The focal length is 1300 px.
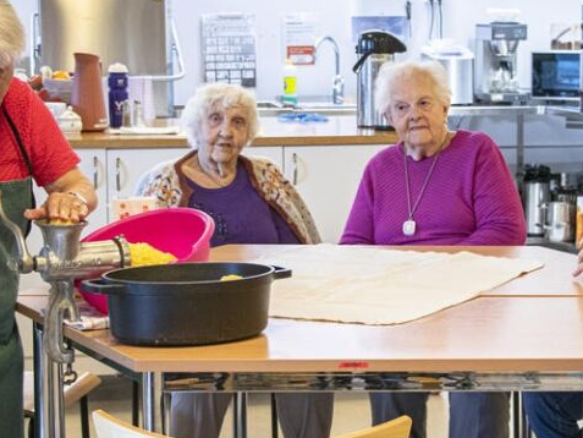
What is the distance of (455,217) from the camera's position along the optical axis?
3427mm

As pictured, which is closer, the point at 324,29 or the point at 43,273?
the point at 43,273

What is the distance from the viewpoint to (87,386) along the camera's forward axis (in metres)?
2.93

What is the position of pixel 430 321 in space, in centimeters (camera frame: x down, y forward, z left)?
(19, 238, -26)

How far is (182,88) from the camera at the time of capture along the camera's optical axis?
7537mm

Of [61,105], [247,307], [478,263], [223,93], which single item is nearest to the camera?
[247,307]

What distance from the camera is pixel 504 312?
2.45 m

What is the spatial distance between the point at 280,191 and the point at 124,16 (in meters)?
3.92

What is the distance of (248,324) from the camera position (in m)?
2.20

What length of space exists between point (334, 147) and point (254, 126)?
107 cm

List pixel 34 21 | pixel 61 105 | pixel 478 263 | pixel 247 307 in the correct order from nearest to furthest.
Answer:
pixel 247 307 < pixel 478 263 < pixel 61 105 < pixel 34 21

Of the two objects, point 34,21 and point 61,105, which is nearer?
point 61,105

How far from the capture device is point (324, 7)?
25.0ft

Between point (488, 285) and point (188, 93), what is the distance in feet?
16.4

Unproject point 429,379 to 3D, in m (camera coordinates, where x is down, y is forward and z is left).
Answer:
(0.26, 2.08, -0.22)

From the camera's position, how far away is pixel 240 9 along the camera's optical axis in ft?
25.0

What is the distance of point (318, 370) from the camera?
2092mm

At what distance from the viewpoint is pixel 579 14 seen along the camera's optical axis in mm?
7771

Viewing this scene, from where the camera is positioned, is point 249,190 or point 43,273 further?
point 249,190

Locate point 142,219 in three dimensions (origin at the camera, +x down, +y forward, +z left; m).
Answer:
(0.00, 2.95, 0.33)

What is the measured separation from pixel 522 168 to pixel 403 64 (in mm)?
3953

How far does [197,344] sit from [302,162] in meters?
2.46

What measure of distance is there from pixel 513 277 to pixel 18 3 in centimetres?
522
